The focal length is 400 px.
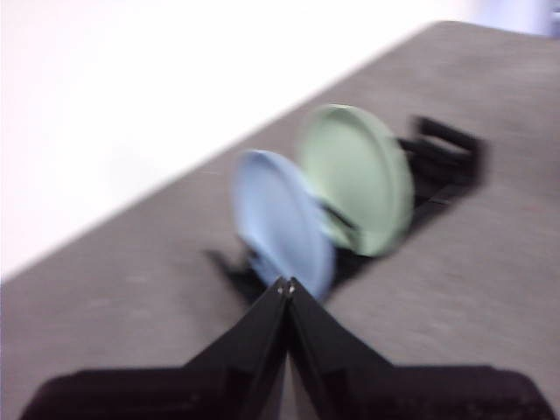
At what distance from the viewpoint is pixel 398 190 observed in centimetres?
46.4

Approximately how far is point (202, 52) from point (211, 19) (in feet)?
0.187

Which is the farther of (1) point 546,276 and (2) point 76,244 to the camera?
(2) point 76,244

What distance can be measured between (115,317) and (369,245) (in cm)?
38.4

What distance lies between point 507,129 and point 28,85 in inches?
30.36

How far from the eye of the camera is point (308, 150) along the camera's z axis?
0.578m

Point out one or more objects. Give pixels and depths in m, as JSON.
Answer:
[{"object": "blue plate", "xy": [282, 223], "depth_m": 0.519}, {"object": "green plate", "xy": [358, 178], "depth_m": 0.529}, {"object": "rack", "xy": [446, 157], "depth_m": 0.589}]

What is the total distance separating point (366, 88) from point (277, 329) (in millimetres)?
840

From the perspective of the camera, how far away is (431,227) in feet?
1.851

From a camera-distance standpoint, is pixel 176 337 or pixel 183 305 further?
pixel 183 305

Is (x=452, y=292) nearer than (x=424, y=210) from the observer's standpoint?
Yes

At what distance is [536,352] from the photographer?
1.361ft

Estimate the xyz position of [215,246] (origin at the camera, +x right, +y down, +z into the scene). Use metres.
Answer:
(-0.116, 0.058, 0.647)

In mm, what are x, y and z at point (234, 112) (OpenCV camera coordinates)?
(-109, -204, 824)

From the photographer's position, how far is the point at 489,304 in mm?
462

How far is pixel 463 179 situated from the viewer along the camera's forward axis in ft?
1.906

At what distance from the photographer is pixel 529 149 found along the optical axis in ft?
2.062

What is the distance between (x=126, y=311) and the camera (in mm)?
592
